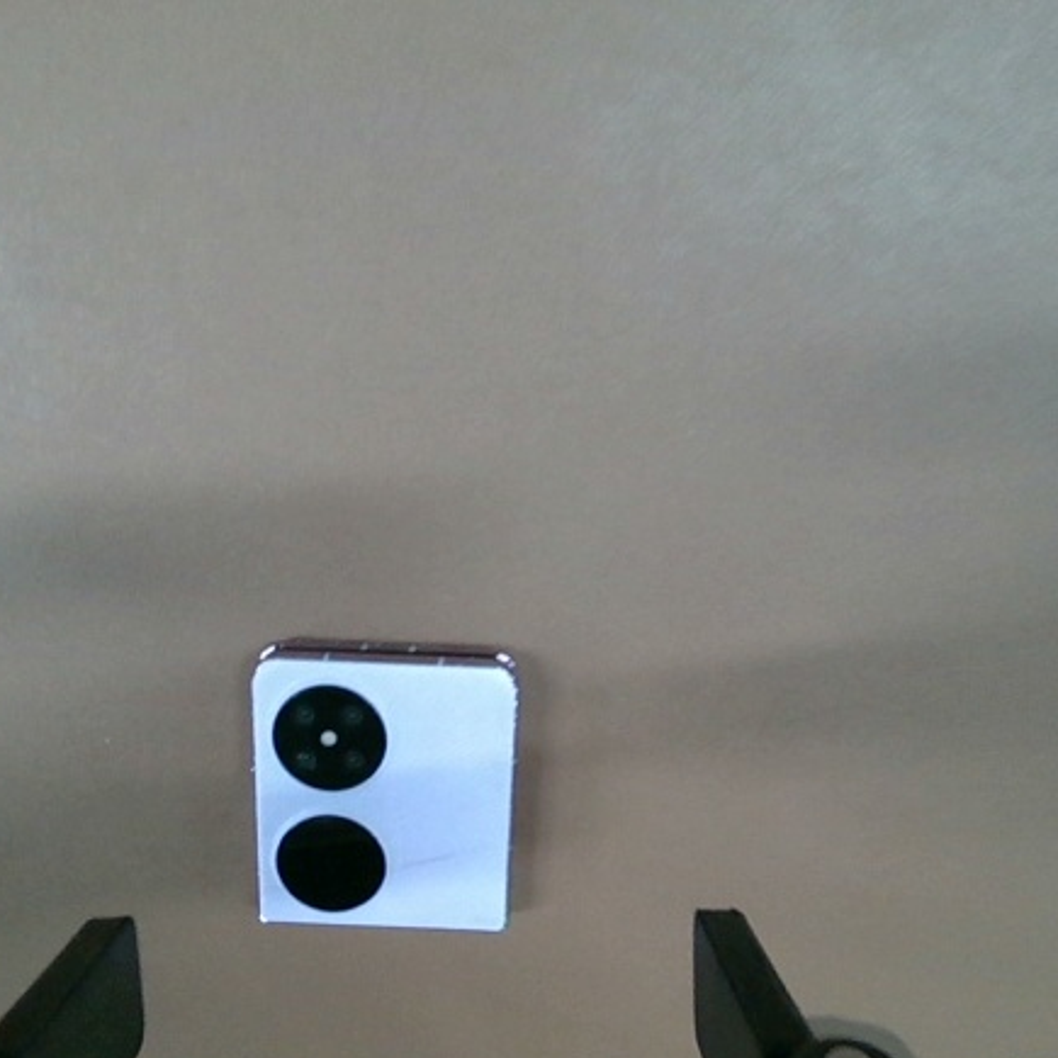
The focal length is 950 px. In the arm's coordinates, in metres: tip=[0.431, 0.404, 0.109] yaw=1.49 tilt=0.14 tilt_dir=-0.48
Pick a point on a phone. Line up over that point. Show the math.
Phone: pixel (385, 743)
Where the gripper would land: (455, 726)
Offset right in the image ~ -0.019 m
Offset up in the image ~ -0.004 m
Image right, in the arm's axes = (cos(yaw), sin(yaw)) = (cos(1.49), sin(1.49)) = (0.081, 0.997)
Image up, in the arm's axes = (-sin(yaw), cos(yaw)) = (-0.997, 0.081)
Move = offset right * image right + offset up * image up = -0.019 * (0.081, 0.997) + (-0.004) * (-0.997, 0.081) = (0.002, -0.019) m
Target = tip + move = (0.431, 0.404) + (0.002, -0.019) = (0.433, 0.385) m
Distance to move = sqrt(0.002**2 + (-0.019)**2) = 0.019 m
Already lined up (within 0.02 m)? 0.019 < 0.02, so yes
